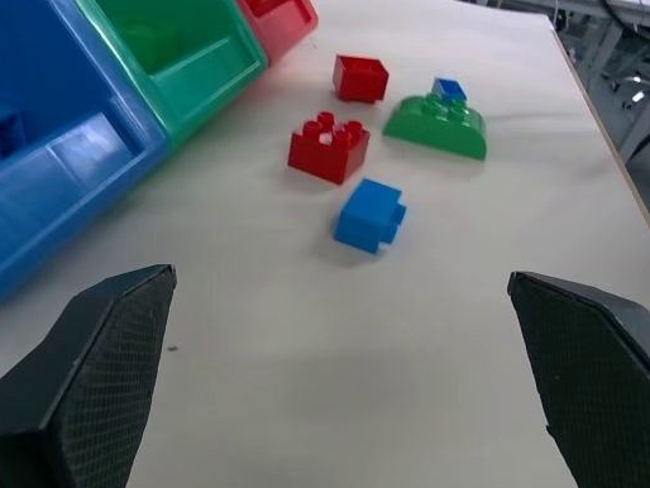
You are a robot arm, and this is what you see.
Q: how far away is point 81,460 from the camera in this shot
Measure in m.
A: About 0.060 m.
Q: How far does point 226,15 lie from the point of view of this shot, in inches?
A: About 10.5 in.
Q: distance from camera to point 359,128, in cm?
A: About 25.2 cm.
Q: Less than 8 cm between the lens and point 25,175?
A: No.
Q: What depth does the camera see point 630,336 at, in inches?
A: About 2.8 in.
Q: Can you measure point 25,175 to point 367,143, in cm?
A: About 17.0 cm.
